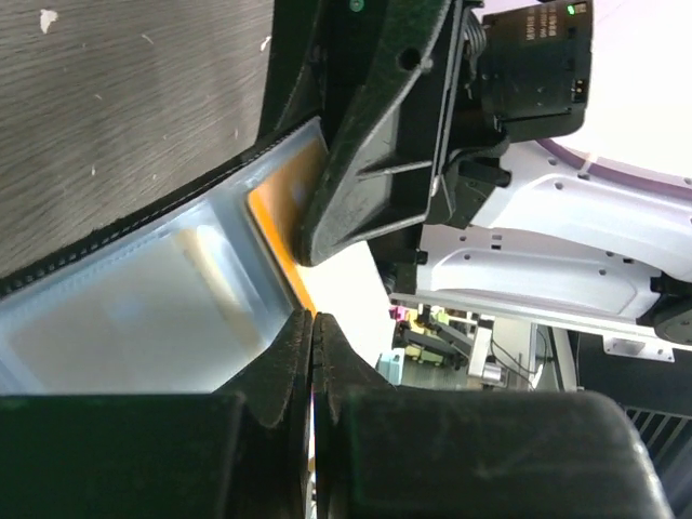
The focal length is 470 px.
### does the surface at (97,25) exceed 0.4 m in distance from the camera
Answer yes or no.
no

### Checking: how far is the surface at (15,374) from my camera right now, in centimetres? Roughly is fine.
~9 cm

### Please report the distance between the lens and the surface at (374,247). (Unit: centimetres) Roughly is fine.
~44 cm

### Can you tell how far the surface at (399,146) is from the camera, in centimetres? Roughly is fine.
~18 cm

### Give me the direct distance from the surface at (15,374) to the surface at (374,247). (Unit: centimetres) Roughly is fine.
~37 cm

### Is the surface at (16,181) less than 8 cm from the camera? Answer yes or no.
no

